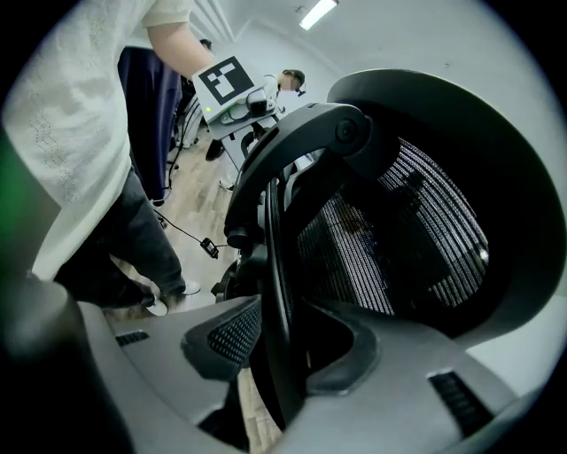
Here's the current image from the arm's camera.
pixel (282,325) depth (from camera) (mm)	86
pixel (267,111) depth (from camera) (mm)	150
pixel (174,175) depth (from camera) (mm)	1123
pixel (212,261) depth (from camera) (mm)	931
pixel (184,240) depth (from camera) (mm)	884
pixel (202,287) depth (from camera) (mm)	786
